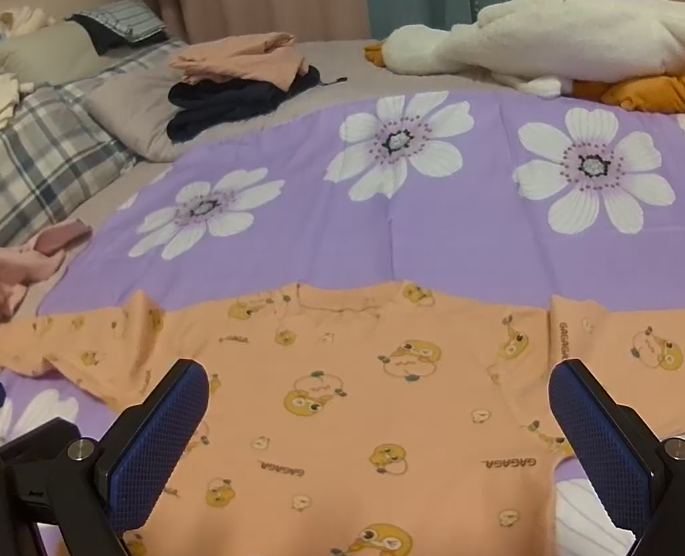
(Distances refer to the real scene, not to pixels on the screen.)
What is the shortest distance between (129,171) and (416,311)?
2.652ft

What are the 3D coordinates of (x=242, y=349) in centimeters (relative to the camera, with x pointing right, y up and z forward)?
(-9.1, -6.5, 35.9)

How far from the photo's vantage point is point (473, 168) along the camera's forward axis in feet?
1.657

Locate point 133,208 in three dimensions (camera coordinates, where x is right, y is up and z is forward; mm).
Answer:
(-377, 116, 659)

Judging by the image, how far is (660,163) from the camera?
421 millimetres

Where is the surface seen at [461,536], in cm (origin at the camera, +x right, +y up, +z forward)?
(6.5, -15.3, 19.7)

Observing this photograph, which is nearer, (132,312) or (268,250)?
(132,312)

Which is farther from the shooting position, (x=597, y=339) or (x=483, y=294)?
(x=483, y=294)

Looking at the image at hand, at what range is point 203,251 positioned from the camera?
0.511 metres

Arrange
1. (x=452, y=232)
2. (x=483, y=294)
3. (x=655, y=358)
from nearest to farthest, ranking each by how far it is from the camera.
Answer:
1. (x=655, y=358)
2. (x=483, y=294)
3. (x=452, y=232)

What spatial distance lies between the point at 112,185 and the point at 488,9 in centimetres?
87.2

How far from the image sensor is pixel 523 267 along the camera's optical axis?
1.217 feet

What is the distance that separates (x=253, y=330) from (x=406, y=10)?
121.3 centimetres

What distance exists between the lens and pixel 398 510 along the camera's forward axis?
219mm

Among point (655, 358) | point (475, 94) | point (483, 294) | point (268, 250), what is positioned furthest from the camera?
point (475, 94)

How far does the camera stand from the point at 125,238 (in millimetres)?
592

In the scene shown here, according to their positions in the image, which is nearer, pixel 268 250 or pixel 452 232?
pixel 452 232

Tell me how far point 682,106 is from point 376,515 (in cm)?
67.9

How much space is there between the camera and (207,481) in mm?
255

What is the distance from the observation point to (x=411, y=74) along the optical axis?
82.9 cm

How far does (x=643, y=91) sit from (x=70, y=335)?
88.0 centimetres

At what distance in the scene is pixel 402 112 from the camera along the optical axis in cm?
61.0

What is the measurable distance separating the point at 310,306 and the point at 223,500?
19.8cm
